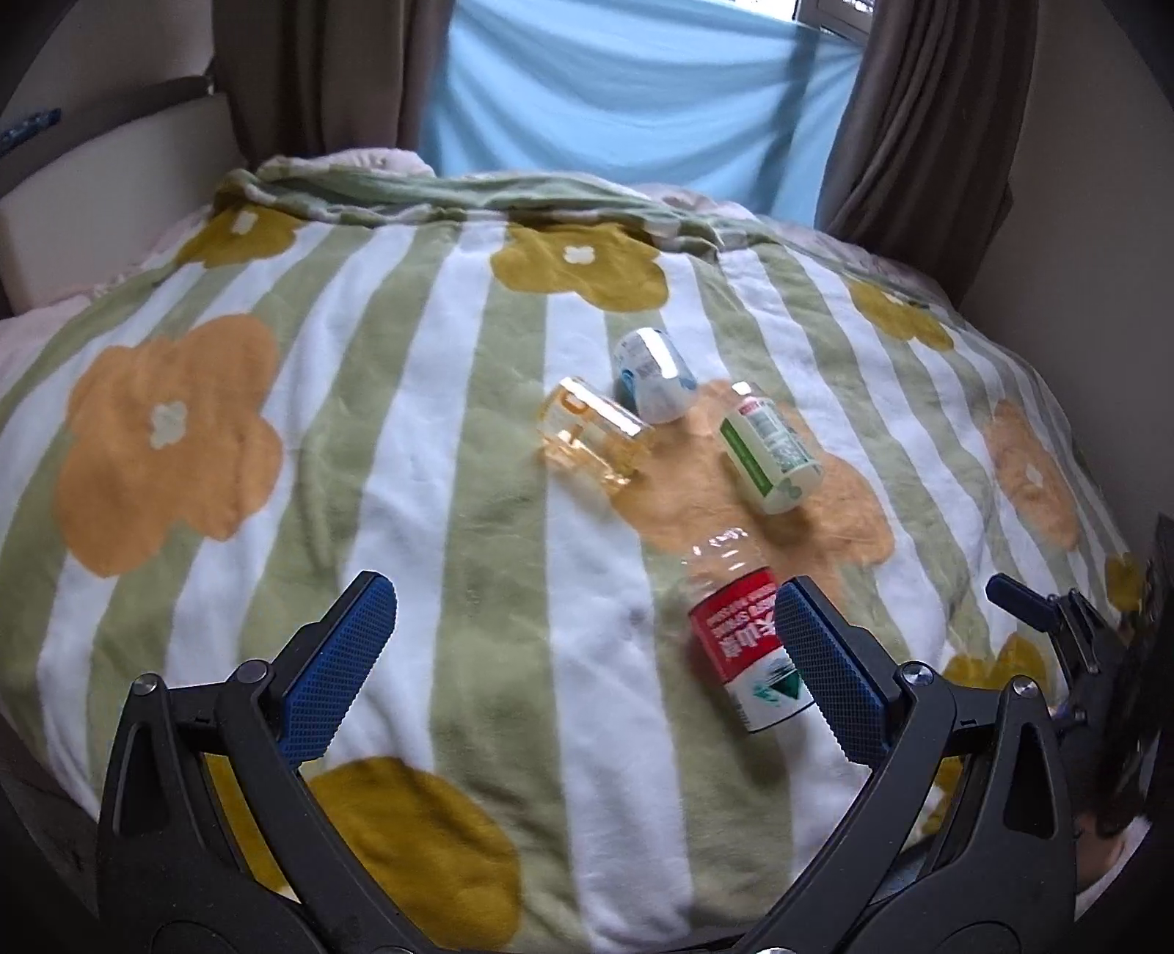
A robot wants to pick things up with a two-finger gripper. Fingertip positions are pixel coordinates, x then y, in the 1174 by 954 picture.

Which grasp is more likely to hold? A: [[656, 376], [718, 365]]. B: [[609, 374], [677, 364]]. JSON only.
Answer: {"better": "B", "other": "finger_hits_object"}

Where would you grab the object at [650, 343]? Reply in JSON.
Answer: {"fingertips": [[609, 365], [701, 388]]}

